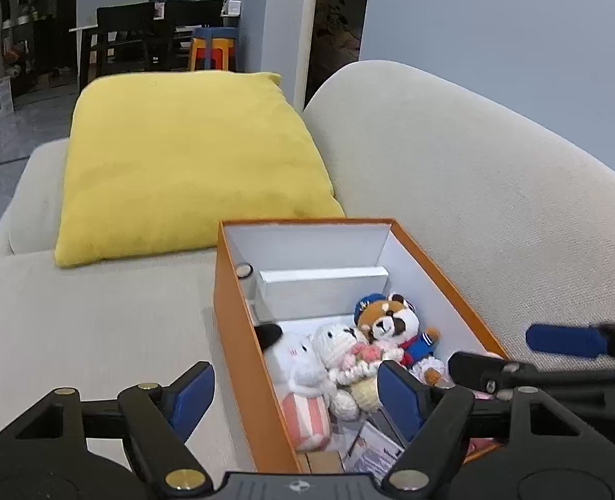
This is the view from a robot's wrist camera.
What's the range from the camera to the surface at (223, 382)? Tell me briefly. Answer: About 39.9 cm.
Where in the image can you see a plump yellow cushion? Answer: (189, 167)
